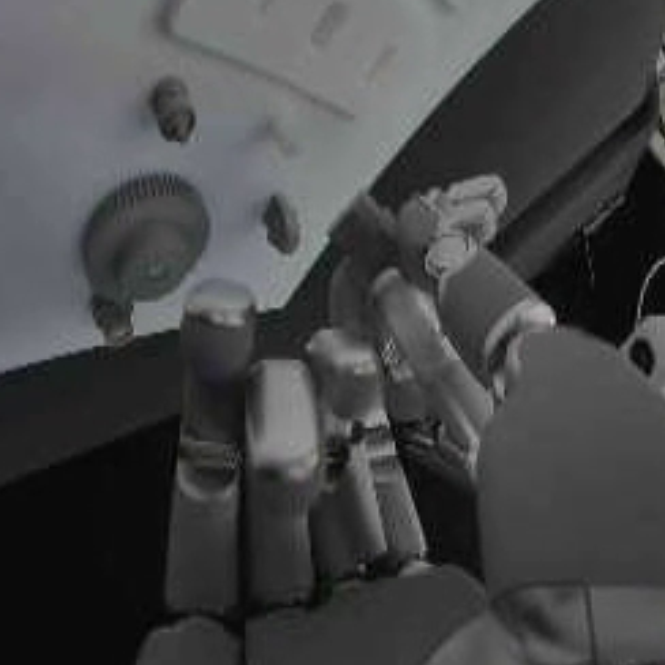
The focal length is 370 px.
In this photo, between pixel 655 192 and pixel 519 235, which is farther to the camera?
pixel 655 192

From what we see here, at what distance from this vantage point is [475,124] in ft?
0.855

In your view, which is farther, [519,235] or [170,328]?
[519,235]

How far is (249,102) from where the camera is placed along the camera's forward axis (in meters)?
0.149

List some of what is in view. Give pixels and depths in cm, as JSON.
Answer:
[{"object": "grey gear", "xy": [143, 227], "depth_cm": 15.0}, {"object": "small peg", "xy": [178, 113], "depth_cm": 11.9}]

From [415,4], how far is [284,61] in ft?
0.207

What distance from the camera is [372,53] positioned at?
151mm

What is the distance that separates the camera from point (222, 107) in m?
0.144

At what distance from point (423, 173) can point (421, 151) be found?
0.031 m

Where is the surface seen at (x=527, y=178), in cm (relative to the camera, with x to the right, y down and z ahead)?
(25.6, -17.4, 43.6)

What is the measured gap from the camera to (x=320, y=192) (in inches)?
9.11

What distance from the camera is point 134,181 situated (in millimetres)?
146

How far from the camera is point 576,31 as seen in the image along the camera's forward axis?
20.2cm

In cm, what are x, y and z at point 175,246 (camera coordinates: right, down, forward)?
(-7.3, -3.1, 16.5)

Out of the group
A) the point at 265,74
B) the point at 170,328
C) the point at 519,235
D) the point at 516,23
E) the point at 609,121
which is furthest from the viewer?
the point at 519,235

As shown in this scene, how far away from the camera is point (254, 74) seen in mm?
139

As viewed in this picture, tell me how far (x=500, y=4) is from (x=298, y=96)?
0.386 feet

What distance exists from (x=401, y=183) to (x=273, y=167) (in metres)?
0.129
